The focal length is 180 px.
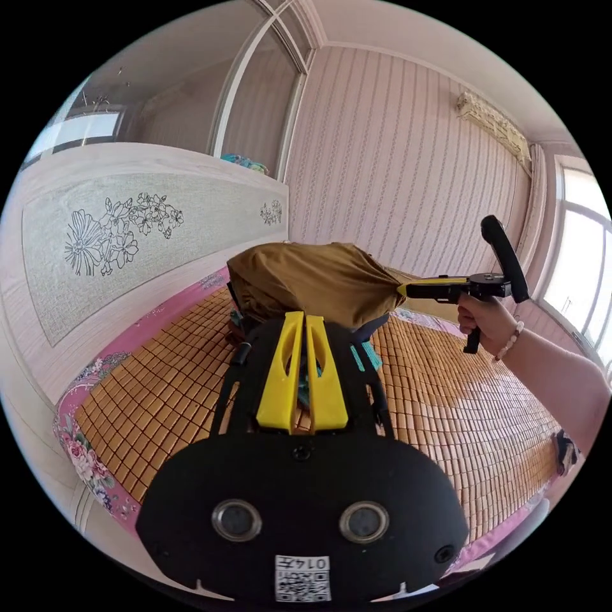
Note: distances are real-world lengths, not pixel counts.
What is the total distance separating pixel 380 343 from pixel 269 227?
1.16 m

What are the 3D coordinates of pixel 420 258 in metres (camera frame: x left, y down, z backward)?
(-1.185, -0.571, -1.633)

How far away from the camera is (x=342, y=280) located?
0.38 m

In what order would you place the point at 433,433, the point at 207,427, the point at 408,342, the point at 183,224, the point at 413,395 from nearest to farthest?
the point at 207,427 → the point at 433,433 → the point at 413,395 → the point at 183,224 → the point at 408,342

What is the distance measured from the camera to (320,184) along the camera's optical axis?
1466 mm

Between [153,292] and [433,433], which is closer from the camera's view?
[433,433]

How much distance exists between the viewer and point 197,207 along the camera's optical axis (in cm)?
57.9

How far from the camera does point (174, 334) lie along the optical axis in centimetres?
45.4

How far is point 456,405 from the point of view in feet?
1.34

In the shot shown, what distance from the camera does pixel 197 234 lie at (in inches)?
24.56

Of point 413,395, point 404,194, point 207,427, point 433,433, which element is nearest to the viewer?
point 207,427

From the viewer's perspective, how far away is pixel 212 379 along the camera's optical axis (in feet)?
1.23

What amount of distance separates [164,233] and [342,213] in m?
1.55

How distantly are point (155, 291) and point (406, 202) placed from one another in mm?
1997

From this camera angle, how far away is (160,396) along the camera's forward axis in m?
0.30

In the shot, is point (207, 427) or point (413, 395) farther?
point (413, 395)

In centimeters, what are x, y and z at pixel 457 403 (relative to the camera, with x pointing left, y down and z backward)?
(-48.7, 29.8, -41.7)

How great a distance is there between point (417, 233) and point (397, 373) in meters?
1.64

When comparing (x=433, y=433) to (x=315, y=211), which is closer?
(x=433, y=433)

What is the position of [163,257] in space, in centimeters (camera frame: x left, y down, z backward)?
(51.0, -19.4, -49.0)

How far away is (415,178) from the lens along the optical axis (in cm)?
123.5

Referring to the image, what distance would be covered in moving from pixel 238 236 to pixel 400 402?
1078 mm

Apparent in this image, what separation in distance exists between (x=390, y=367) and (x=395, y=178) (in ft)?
5.66
